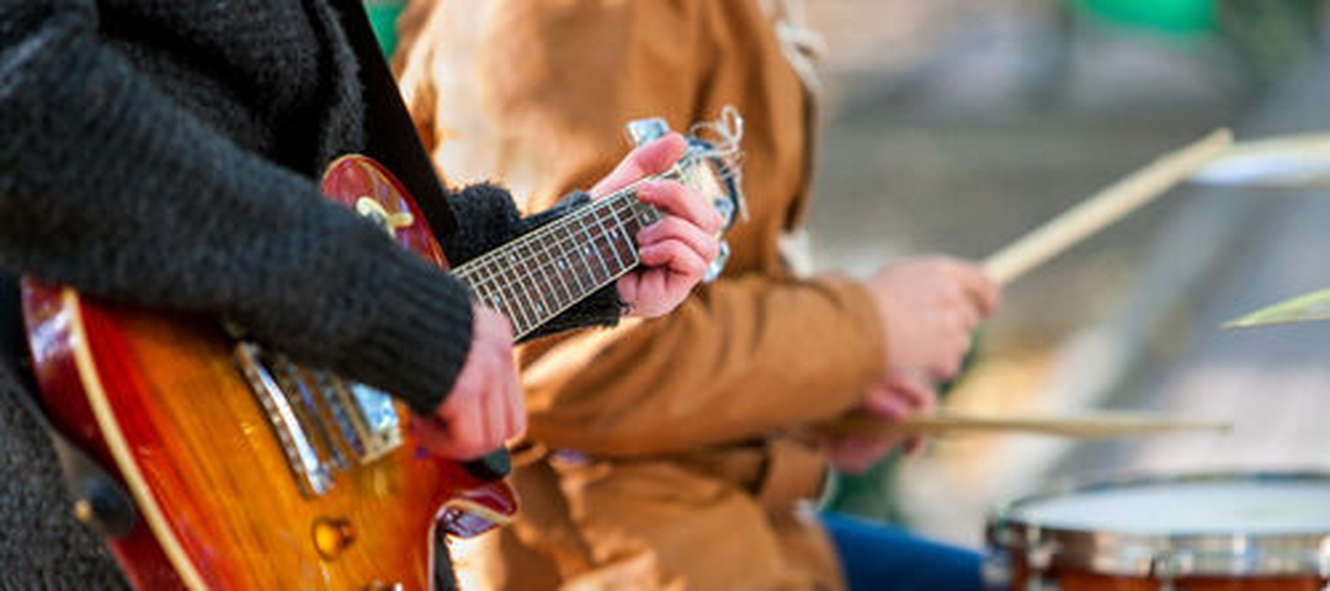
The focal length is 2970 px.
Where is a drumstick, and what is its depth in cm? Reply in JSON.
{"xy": [1025, 421], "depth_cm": 228.2}
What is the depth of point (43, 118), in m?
1.287
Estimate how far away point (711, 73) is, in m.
1.923
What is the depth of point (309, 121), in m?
1.480
